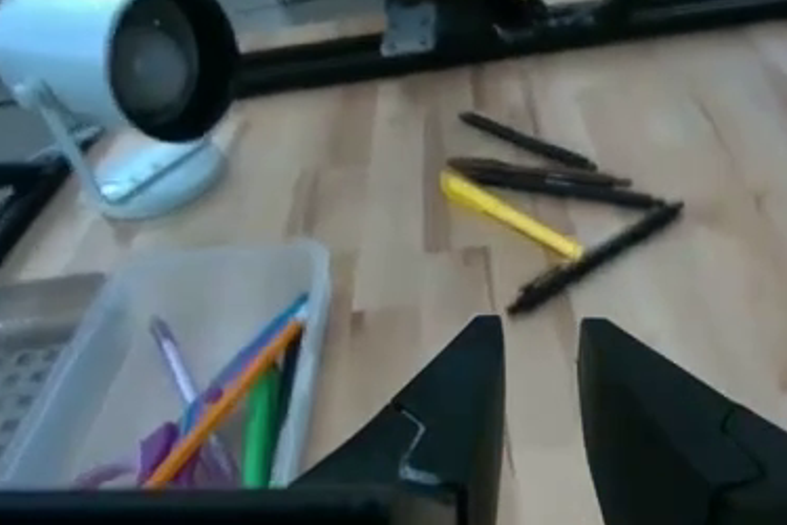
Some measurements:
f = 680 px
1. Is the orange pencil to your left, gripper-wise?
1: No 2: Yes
2
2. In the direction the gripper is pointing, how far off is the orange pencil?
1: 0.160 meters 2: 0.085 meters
1
